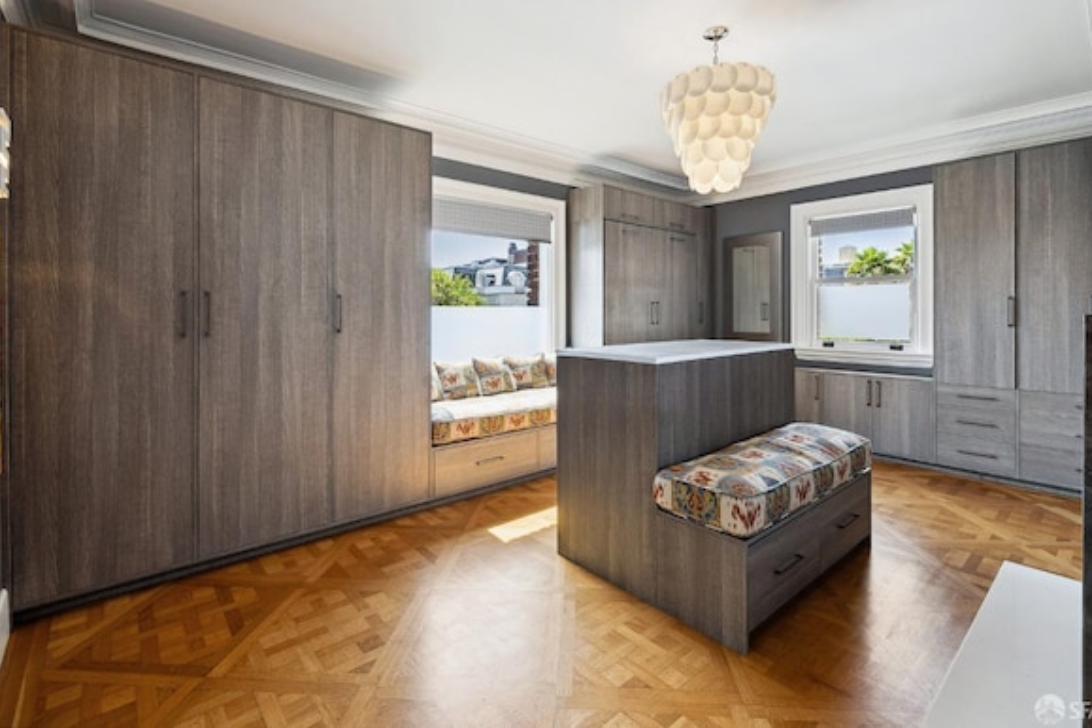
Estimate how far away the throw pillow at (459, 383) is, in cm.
418.4
